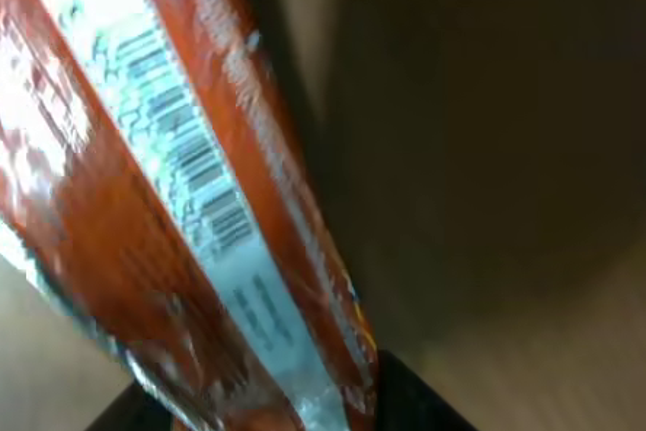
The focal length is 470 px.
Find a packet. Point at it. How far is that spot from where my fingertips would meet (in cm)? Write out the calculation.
Where the fingertips would meet: at (253, 400), depth: about 9.5 cm
Packet: at (157, 229), depth: about 6.6 cm
Ahead = object depth - fingertip depth = 6.6 - 9.5 = -2.9 cm
Right of the fingertips: about -1.3 cm
Down from the fingertips: about -3.4 cm
Straight-line distance = sqrt(ahead^2 + right^2 + down^2) = sqrt((-2.9)^2 + (-1.3)^2 + (-3.4)^2) = 4.7 cm
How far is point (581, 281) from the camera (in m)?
0.109
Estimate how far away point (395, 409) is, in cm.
7.2
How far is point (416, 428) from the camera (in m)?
0.065
